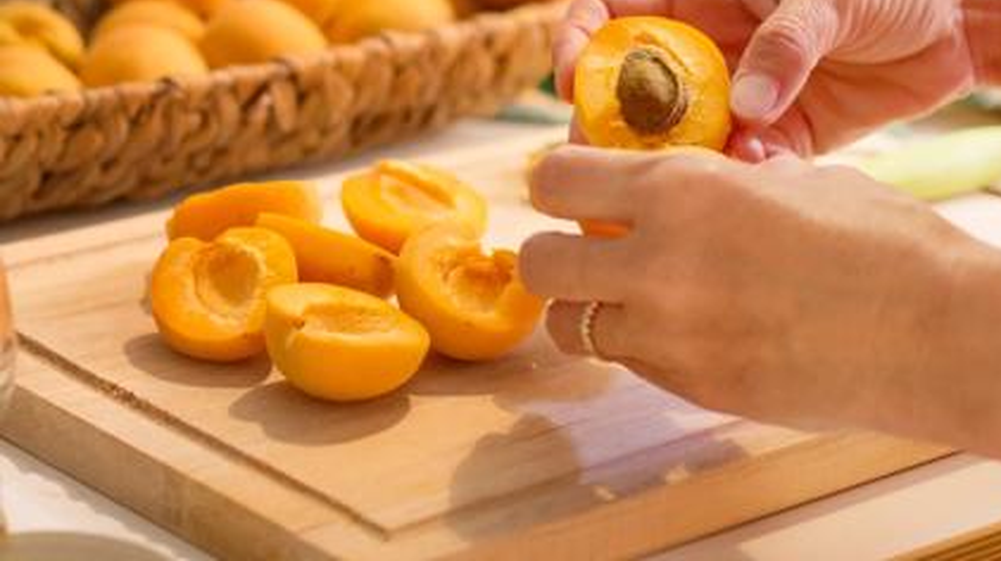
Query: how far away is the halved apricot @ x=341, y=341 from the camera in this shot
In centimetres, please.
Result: The distance from the camera to the halved apricot @ x=341, y=341 is 101 centimetres.
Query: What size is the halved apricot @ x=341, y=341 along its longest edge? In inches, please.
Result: The longest measurement of the halved apricot @ x=341, y=341 is around 2 inches.
